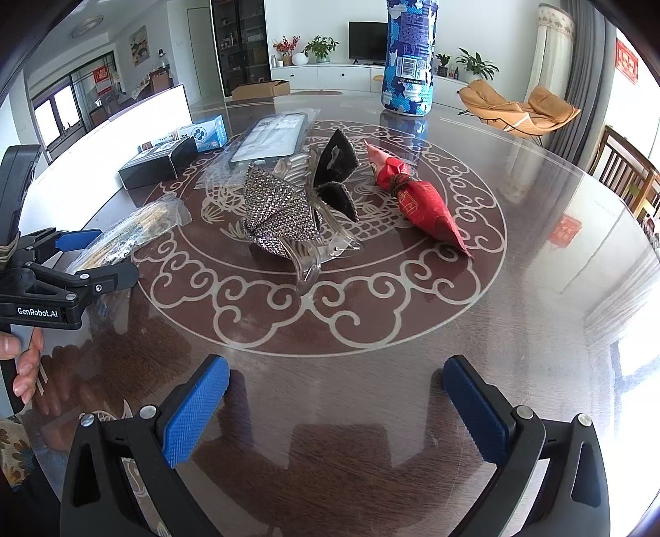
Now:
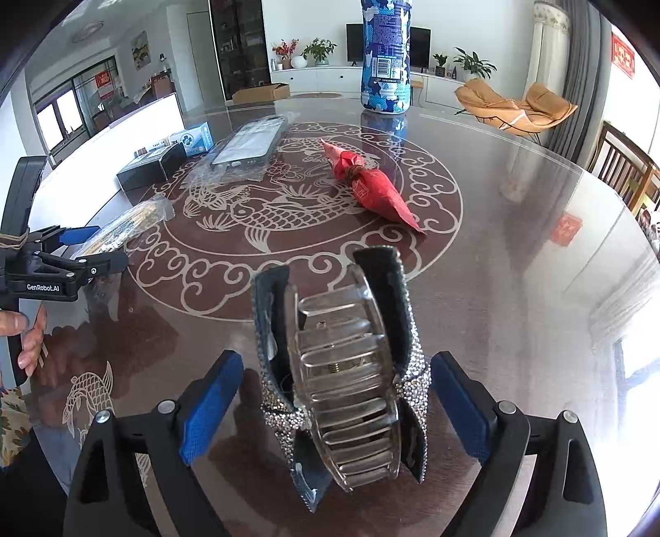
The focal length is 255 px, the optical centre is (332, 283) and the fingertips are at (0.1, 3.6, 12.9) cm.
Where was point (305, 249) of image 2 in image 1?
[361, 268]
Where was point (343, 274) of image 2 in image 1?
[408, 299]
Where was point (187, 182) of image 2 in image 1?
[203, 181]
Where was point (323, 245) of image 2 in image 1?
[380, 264]
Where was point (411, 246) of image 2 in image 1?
[468, 267]
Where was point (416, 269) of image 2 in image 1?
[476, 292]
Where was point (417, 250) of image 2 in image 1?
[474, 270]
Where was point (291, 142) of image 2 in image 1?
[316, 141]
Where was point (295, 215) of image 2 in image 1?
[341, 226]
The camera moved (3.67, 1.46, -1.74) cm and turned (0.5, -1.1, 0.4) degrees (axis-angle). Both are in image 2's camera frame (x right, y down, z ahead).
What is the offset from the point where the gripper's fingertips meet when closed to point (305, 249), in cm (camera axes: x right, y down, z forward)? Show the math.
Same point in image 1: (361, 268)
Lens distortion: small
Without the rotation = (361, 268) rotated by (-0.5, 1.1, -0.4) degrees = (366, 270)
Parallax in x = 366 - 305 = 61 px
Pixels from centre = 366 - 332 = 34 px
Depth = (focal length * move right - pixels from centre * move ahead) / parallax = (255 * 3.67 - 34 * (-1.74)) / 61 = (935.85 - (-59.16)) / 61 = 995.01 / 61 = 16.3 cm
Right of the camera = (x - centre x) * depth / focal length = (305 - 332) * 16.3 / 255 = -1.7 cm
Down from the camera = (y - centre y) * depth / focal length = (249 - 283) * 16.3 / 255 = -2.2 cm
From the fingertips = (right, down, depth) - fingertips = (-1.7, -2.2, 16.3) - (0.1, 3.6, 12.9) = (-1.8, -5.8, 3.4) cm
Between the fingers? no
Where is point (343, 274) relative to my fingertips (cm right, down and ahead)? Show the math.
Same point in image 1: (408, 299)
Lens distortion: small
Without the rotation = (408, 299) rotated by (-0.5, 1.1, -0.4) degrees = (414, 301)
Parallax in x = 414 - 343 = 71 px
Pixels from centre = 414 - 332 = 82 px
Depth = (focal length * move right - pixels from centre * move ahead) / parallax = (255 * 3.67 - 82 * (-1.74)) / 71 = (935.85 - (-142.68)) / 71 = 1078.53 / 71 = 15.2 cm
Right of the camera = (x - centre x) * depth / focal length = (343 - 332) * 15.2 / 255 = 0.7 cm
Down from the camera = (y - centre y) * depth / focal length = (274 - 283) * 15.2 / 255 = -0.5 cm
From the fingertips = (right, down, depth) - fingertips = (0.7, -0.5, 15.2) - (0.1, 3.6, 12.9) = (0.6, -4.1, 2.3) cm
Between the fingers? no
